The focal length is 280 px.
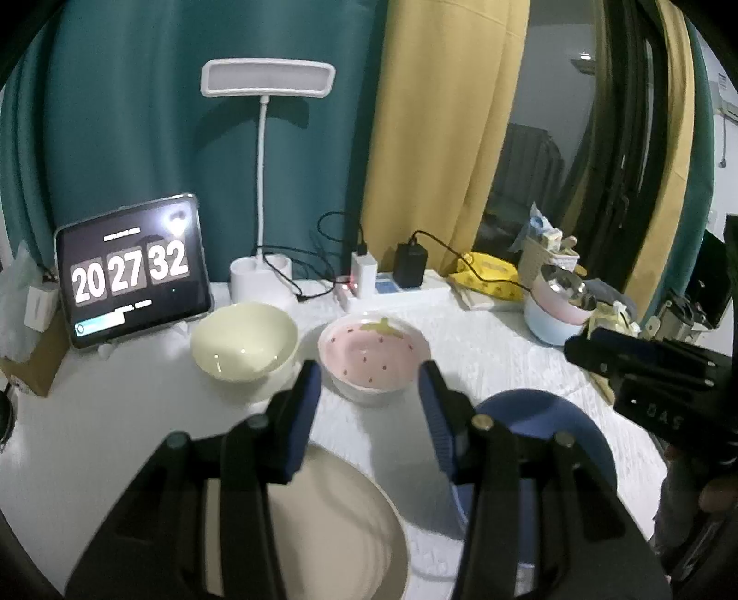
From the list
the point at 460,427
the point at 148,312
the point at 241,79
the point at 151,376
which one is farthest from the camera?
the point at 148,312

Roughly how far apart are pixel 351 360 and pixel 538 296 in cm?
29.7

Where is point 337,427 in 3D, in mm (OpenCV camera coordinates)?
(-30, 133, 269)

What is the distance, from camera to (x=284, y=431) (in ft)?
0.25

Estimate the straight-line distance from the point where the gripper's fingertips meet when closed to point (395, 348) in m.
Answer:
0.22

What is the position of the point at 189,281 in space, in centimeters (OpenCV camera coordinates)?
(-25.1, -2.3, 34.4)

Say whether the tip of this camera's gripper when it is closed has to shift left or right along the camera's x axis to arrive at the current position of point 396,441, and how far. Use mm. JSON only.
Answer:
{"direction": "right", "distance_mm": 31}

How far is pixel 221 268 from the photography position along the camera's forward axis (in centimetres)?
41.9

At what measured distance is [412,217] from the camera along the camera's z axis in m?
0.44

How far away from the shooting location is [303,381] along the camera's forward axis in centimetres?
10.0

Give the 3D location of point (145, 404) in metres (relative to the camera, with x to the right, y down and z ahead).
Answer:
(-0.253, 0.121, 0.233)

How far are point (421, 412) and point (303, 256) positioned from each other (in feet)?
1.00

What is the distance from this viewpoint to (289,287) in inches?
16.34

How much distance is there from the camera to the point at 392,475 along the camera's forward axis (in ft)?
0.75

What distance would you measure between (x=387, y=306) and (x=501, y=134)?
346 mm

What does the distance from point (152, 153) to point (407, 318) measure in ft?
1.59

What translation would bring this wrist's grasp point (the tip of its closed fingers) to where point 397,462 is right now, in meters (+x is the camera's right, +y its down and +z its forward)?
(0.030, 0.125, 0.112)

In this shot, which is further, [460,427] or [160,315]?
[160,315]

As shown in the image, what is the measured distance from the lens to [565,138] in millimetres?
811

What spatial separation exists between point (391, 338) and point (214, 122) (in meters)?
0.38

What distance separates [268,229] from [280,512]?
364mm

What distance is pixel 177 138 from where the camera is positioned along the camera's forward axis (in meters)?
0.30

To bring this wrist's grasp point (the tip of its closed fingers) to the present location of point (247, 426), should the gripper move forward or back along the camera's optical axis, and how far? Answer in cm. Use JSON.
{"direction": "back", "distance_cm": 5.8}

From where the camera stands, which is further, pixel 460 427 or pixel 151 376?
pixel 151 376

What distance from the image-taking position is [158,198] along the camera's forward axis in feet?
1.10

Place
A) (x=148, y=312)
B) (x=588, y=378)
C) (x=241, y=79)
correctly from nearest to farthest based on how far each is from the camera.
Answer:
(x=241, y=79) → (x=148, y=312) → (x=588, y=378)

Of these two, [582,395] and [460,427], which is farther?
[582,395]
